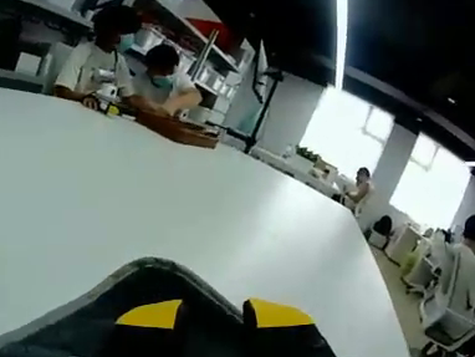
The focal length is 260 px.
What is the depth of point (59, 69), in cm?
123.2
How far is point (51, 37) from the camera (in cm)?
192.5
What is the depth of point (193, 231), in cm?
34.4
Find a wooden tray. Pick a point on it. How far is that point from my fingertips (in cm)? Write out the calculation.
Where the fingertips would meet: pixel (205, 285), depth ≈ 12.4 cm
Wooden tray: pixel (190, 134), depth ≈ 100.5 cm
Ahead = object depth - fingertip depth = 100.5 - 12.4 = 88.1 cm
Right of the fingertips ≈ -7.5 cm
Down from the fingertips ≈ -24.2 cm
Straight-line distance = sqrt(ahead^2 + right^2 + down^2) = sqrt(88.1^2 + (-7.5)^2 + (-24.2)^2) = 91.7 cm
